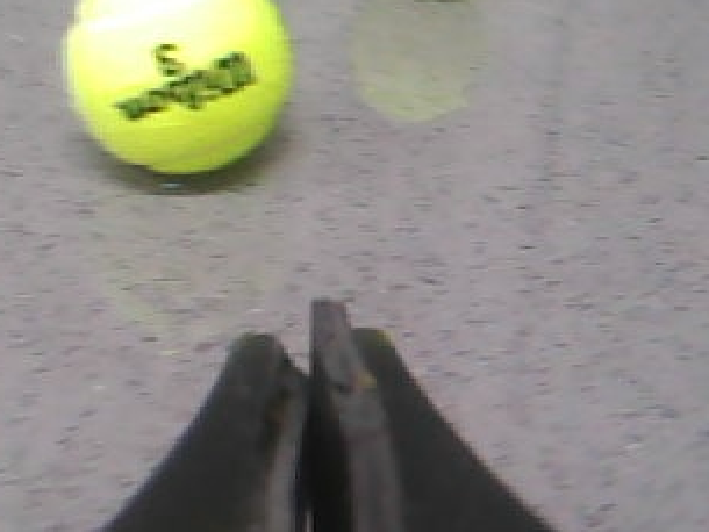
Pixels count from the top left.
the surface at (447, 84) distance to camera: 41.5 cm.
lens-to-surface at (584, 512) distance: 25.0 cm.
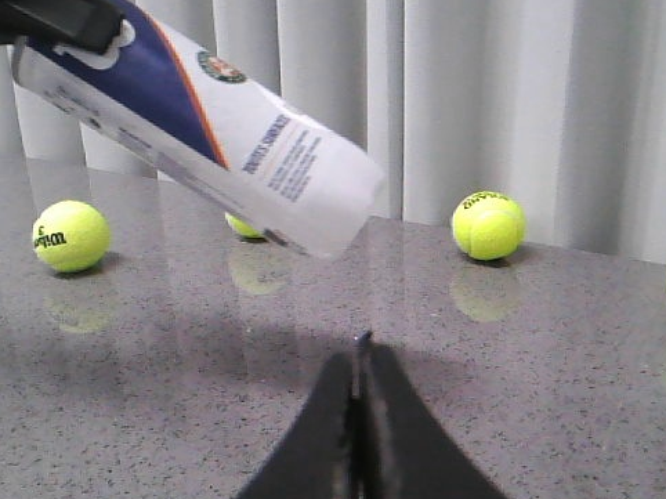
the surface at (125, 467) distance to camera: 39.9 cm.
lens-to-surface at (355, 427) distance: 9.0 cm.
